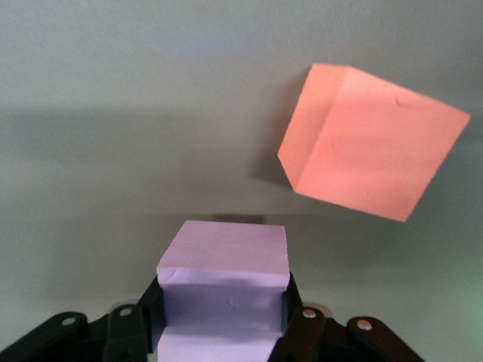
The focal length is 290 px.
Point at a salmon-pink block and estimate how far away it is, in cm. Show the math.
Location: (366, 143)
Endpoints: (345, 205), (394, 83)
Size in the image = sqrt((394 - 345)^2 + (205 - 83)^2) = 131 px
True size: about 5.8 cm
Distance = focal length * true size / size in the image = 290 * 5.8 / 131 = 12.8 cm
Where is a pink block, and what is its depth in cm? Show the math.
Location: (223, 274)
Endpoints: (164, 291), (284, 290)
Size in the image = sqrt((284 - 164)^2 + (291 - 290)^2) = 120 px
True size: about 5.4 cm
Distance = focal length * true size / size in the image = 290 * 5.4 / 120 = 13.1 cm
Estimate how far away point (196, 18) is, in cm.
15.9
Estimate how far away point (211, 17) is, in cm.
15.9
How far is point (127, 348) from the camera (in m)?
0.088
